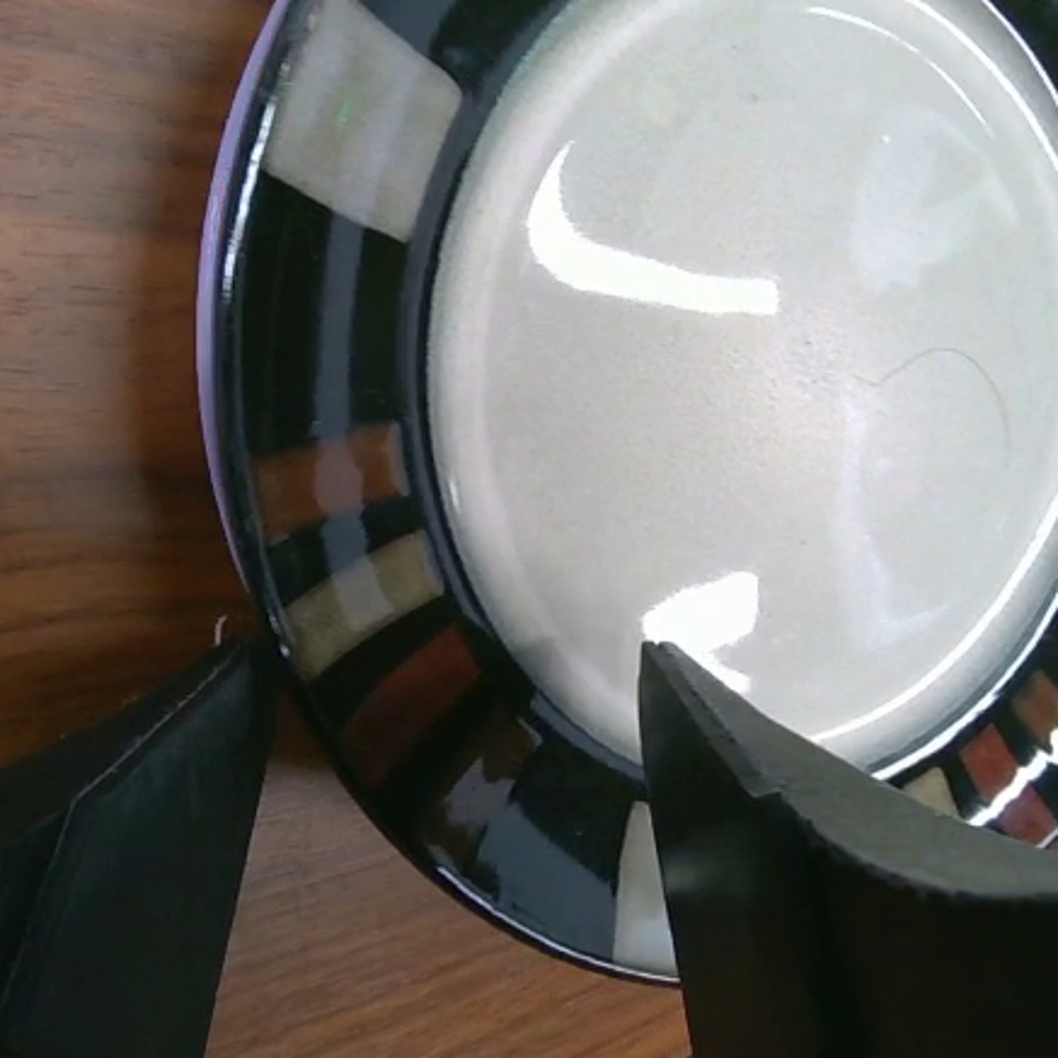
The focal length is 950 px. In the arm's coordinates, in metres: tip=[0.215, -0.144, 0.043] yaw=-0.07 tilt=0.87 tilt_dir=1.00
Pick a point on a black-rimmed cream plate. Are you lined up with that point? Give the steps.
Black-rimmed cream plate: at (742, 289)
Where the gripper would land if it went straight down: (455, 660)
Gap right in the image ≈ 0.063 m
Gap up in the image ≈ 0.063 m
Image right, in the arm's axes = (cos(yaw), sin(yaw)) = (cos(-0.07), sin(-0.07)) = (0.998, -0.070)
Image up, in the arm's axes = (-sin(yaw), cos(yaw)) = (0.070, 0.998)
Move = gap right × image right + gap up × image up = 0.063 × (0.998, -0.070) + 0.063 × (0.070, 0.998) = (0.067, 0.058) m
New position = tip + move = (0.215, -0.144) + (0.067, 0.058) = (0.282, -0.086) m
Length of the move = √(0.067² + 0.058²) = 0.089 m
Lined up (within 0.02 m)? 0.089 ≥ 0.02, so no
